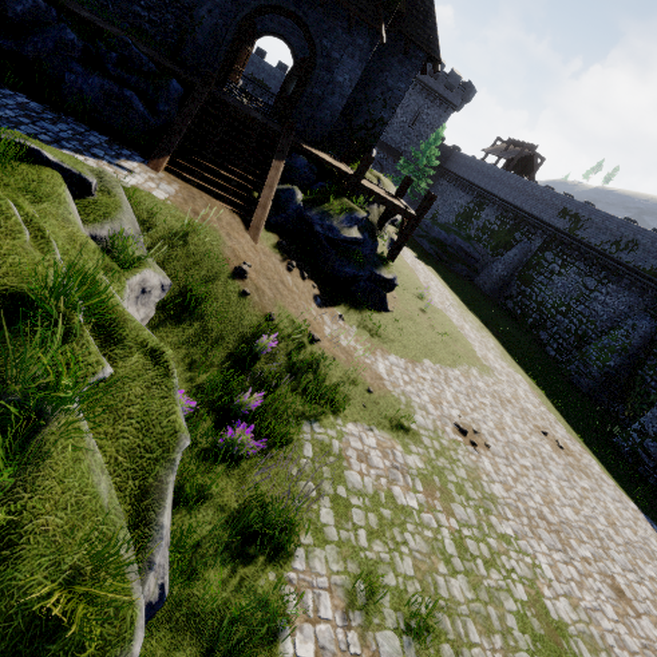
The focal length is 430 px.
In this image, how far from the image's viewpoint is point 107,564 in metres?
3.71

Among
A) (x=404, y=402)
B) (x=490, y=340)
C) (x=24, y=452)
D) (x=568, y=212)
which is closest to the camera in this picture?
(x=24, y=452)

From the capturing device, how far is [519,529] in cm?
1039

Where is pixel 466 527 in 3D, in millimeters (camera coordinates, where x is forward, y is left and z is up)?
(9375, -2916, -4135)

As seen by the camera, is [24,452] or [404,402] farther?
[404,402]

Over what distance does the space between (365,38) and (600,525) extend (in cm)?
1803

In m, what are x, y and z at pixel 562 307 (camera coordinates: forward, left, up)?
(31.47, -17.46, 1.72)

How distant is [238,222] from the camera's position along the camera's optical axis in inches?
460

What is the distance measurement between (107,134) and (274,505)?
34.0ft

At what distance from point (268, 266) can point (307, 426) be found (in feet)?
15.0

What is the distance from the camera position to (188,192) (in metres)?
11.1

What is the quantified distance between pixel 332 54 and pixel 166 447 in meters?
15.9

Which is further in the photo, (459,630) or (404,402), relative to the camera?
(404,402)

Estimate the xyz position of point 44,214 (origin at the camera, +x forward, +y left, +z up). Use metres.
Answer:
(6.09, 4.05, 1.65)

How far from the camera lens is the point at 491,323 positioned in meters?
27.9

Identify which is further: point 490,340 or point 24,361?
point 490,340

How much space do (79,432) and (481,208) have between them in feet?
155

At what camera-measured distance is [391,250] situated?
17420 millimetres

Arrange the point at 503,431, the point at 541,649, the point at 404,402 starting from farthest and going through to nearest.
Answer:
1. the point at 503,431
2. the point at 404,402
3. the point at 541,649

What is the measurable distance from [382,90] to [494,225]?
88.5ft

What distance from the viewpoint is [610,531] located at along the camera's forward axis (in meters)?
12.7

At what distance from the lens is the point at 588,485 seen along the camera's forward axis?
1459 centimetres

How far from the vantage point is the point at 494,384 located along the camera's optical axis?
17798mm
